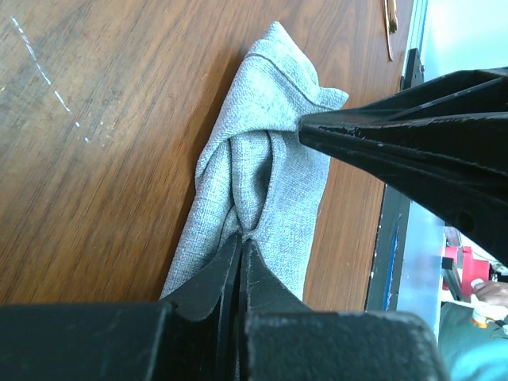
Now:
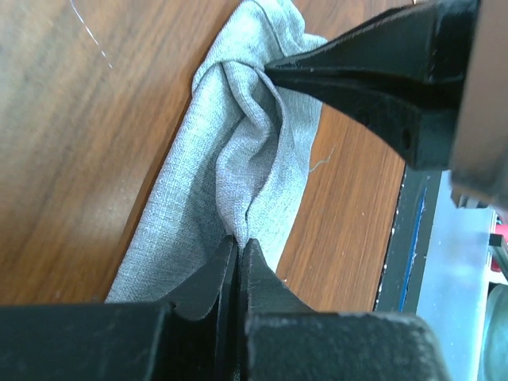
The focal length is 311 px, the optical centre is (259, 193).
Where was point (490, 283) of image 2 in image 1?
[442, 302]
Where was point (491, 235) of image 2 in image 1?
[443, 258]
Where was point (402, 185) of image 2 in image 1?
[379, 226]
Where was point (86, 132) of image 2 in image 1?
[51, 233]
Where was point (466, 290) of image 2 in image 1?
[426, 316]
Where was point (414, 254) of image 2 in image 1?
[389, 295]
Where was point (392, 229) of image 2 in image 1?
[371, 273]
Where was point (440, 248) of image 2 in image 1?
[408, 281]
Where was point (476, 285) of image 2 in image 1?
[433, 308]
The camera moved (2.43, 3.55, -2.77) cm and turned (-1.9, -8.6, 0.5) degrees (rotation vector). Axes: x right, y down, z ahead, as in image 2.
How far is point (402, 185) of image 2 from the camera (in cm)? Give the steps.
In image 1: (379, 226)
Lens distortion: small
Corrected for the turn = (379, 226) rotated by (1.9, 8.6, -0.5) degrees = (436, 216)
Parallax in x = 436 − 402 = 34 px
Pixels from centre = 436 − 259 = 177 px
Depth = (focal length × move right − pixels from centre × move ahead) ÷ parallax = (311 × 2.43 − 177 × (-2.77)) ÷ 34 = (755.73 − (-490.29)) ÷ 34 = 1246.02 ÷ 34 = 36.6 cm
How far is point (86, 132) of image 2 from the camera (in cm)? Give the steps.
In image 1: (51, 233)
Lens distortion: small
Corrected for the turn = (51, 233) rotated by (1.9, 8.6, -0.5) degrees = (114, 221)
Parallax in y = 221 − 132 = 89 px
Pixels from centre = 221 − 193 = 28 px
Depth = (focal length × move down − pixels from centre × move ahead) ÷ parallax = (311 × 3.55 − 28 × (-2.77)) ÷ 89 = (1104.05 − (-77.56)) ÷ 89 = 1181.61 ÷ 89 = 13.3 cm
